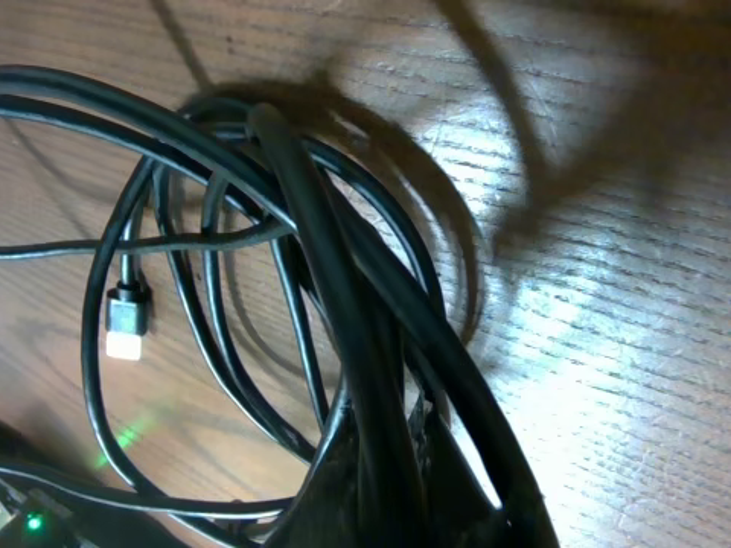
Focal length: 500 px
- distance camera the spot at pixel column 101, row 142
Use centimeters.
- 15.8 cm
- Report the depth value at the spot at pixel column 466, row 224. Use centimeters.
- 10.9 cm
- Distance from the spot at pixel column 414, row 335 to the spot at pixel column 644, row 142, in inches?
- 2.1 in
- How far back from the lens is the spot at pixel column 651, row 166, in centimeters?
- 8.5 cm
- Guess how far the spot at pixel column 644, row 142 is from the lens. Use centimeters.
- 8.4 cm
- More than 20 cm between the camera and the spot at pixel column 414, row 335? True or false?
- false
